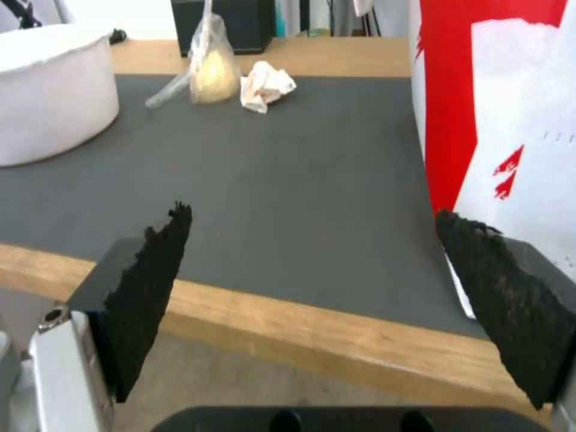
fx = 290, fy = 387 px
Which is farther from the spot the photo was taken from, point (76, 144) or point (76, 370)? Point (76, 144).
what is distance of the takeout bag near (510, 120) to the camera Approximately 14.4 centimetres.
Pick the nearer of point (80, 254) and point (545, 21). Point (545, 21).
Quick one: point (330, 95) or point (338, 311), which is farther out from the camera? Point (330, 95).
how far away is point (332, 284) from the camera in this shot Approximately 22.2 centimetres.
If I drew a straight line from the takeout bag near (510, 120) to point (76, 370), how long would it be? Approximately 18.7 centimetres.
